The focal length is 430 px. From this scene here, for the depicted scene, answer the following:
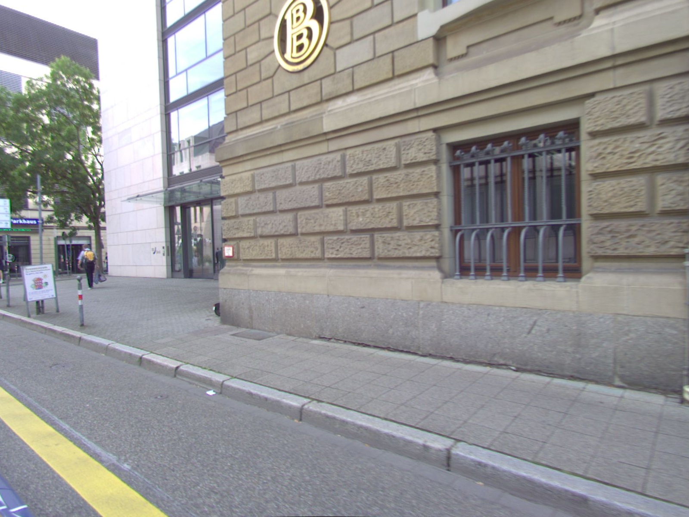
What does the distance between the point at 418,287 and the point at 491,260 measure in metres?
0.92

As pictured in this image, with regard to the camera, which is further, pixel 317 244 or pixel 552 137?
pixel 317 244

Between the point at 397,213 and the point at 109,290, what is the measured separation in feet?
47.3

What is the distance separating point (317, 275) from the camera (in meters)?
6.50

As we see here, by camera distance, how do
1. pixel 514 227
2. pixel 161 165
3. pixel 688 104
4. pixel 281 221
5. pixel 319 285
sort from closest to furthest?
1. pixel 688 104
2. pixel 514 227
3. pixel 319 285
4. pixel 281 221
5. pixel 161 165

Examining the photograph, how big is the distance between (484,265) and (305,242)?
2.75 metres

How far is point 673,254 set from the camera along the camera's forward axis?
3951 millimetres

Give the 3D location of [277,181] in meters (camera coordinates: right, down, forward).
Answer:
(-1.11, -1.23, 7.03)

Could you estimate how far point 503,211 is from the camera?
16.4 feet

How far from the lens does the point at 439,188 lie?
5296mm

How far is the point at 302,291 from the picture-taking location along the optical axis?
21.9 feet

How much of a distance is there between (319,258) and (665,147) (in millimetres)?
4308

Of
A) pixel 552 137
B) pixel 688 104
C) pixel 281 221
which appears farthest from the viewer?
pixel 281 221

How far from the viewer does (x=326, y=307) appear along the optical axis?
21.0ft

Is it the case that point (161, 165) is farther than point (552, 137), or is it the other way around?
point (161, 165)

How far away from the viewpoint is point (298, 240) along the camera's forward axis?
6794 mm

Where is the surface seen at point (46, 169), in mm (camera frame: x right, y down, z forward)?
(-18893, -5456, 26342)

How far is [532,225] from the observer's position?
16.4 feet

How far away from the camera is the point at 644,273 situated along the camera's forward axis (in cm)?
401

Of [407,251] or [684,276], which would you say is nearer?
[684,276]

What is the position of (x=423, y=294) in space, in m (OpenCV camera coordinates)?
(0.96, 0.44, 5.33)

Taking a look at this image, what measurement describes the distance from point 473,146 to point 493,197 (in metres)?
0.67

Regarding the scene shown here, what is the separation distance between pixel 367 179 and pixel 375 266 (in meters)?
1.16
